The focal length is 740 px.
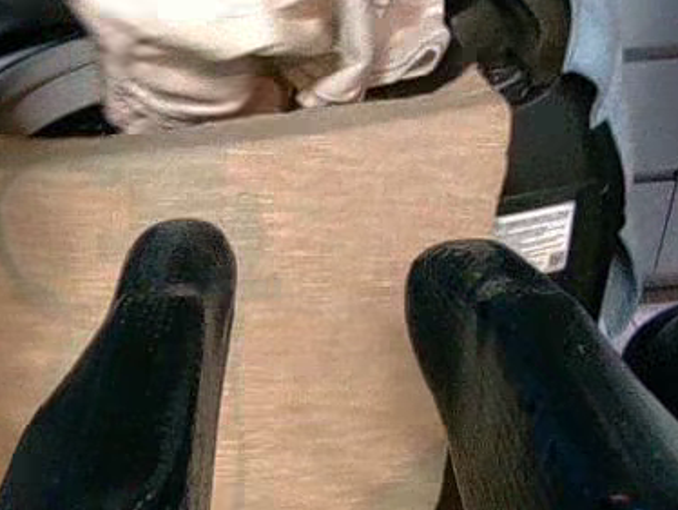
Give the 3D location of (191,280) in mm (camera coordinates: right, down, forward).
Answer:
(-18, 3, 84)

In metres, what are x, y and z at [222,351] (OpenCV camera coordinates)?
(-0.015, 0.012, 0.089)

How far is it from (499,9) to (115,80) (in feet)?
0.780

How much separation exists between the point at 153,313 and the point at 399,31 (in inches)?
15.85

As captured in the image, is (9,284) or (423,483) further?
(423,483)

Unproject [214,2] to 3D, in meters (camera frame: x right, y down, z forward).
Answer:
(-0.068, -0.135, 0.376)

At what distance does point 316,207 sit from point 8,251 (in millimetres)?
172

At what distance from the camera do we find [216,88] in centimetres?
41.1

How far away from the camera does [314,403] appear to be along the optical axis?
45.0 cm

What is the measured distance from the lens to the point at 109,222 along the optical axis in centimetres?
38.4

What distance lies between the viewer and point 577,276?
44.4 cm

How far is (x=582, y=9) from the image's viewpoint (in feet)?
1.281

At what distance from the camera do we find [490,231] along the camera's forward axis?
41.0cm

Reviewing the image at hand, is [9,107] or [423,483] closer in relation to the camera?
[423,483]

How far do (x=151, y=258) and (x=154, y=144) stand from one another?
1.033 feet

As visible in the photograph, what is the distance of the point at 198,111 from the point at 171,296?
35.5cm

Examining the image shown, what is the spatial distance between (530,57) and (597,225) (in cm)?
10.3

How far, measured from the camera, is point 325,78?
432mm

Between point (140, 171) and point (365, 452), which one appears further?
point (365, 452)

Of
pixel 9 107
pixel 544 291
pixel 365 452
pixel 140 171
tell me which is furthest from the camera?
pixel 9 107

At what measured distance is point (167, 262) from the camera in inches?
3.43

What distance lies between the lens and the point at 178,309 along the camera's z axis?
0.076m

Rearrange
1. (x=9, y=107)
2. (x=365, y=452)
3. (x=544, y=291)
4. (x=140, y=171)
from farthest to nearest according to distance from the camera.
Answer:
(x=9, y=107) > (x=365, y=452) > (x=140, y=171) > (x=544, y=291)
